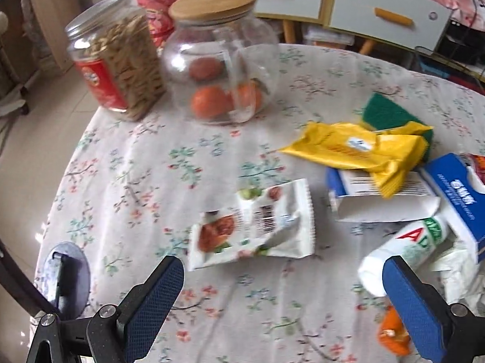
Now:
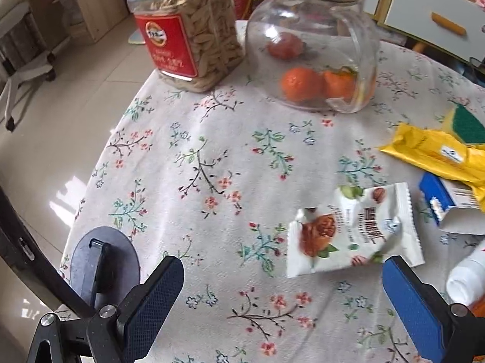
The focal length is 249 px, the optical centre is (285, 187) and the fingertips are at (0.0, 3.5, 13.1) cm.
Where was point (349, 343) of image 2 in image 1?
[255, 333]
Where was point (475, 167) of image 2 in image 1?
[381, 153]
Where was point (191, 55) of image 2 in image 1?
[119, 90]
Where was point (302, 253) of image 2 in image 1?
[199, 250]
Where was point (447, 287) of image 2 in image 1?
[360, 278]
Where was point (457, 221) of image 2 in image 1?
[361, 210]
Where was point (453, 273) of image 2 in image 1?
[363, 263]
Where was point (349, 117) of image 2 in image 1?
[254, 125]
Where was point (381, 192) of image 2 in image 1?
[277, 190]
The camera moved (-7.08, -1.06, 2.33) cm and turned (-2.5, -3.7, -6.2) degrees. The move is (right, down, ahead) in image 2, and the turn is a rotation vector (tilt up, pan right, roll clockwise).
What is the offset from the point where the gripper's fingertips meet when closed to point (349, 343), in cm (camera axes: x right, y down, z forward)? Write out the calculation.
In image 1: (255, 333)
Lens distortion: too large to triangulate
Depth ≈ 15.2 cm
Right of the camera ≈ 4.7 cm
Down from the camera ≈ 11.4 cm
Offset = (right, down, depth) - fingertips = (4.7, 11.4, 15.2) - (0.0, 3.5, 13.1) = (4.7, 7.9, 2.1) cm
Would the fingertips close on that exact spot? no
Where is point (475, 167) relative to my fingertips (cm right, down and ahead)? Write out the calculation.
In image 1: (381, 153)
Lens distortion: too large to triangulate
Depth ≈ 18.2 cm
Right of the camera ≈ 17.8 cm
Down from the camera ≈ -1.9 cm
Offset = (right, down, depth) - fingertips = (17.8, -1.9, 18.2) - (0.0, 3.5, 13.1) = (17.8, -5.4, 5.1) cm
Would the fingertips close on that exact spot? no
